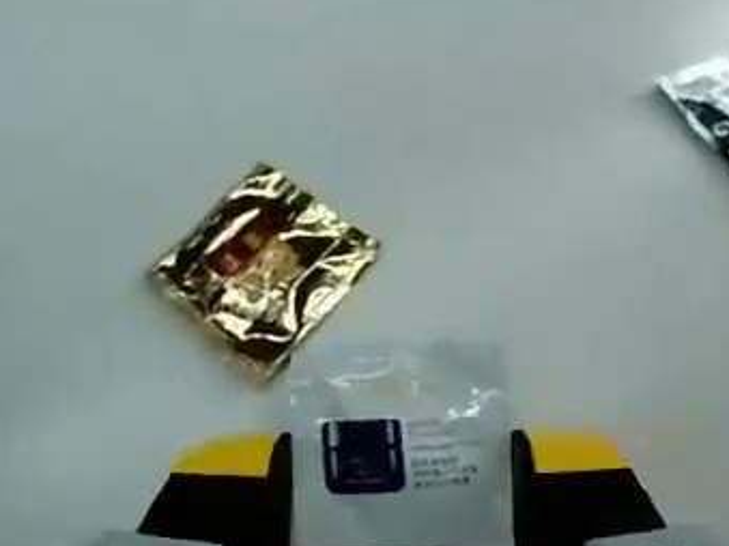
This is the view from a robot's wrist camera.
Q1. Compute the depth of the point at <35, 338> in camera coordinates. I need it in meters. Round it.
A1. 0.15

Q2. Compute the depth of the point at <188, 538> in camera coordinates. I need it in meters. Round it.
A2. 0.07

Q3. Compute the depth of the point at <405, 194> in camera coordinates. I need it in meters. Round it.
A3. 0.16

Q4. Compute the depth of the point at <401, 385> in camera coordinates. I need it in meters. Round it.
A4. 0.13

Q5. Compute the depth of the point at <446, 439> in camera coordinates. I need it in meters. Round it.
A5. 0.13

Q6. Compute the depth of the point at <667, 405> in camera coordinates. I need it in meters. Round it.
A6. 0.12

